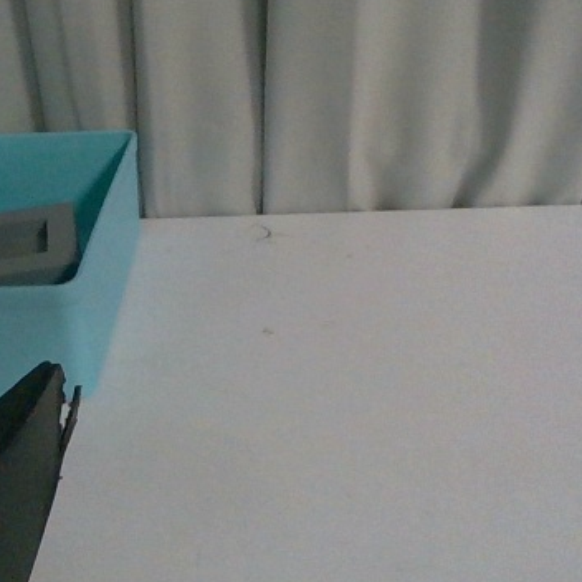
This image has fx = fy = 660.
the square-recess gray cube distance from fingertips (centimeters)	41.8
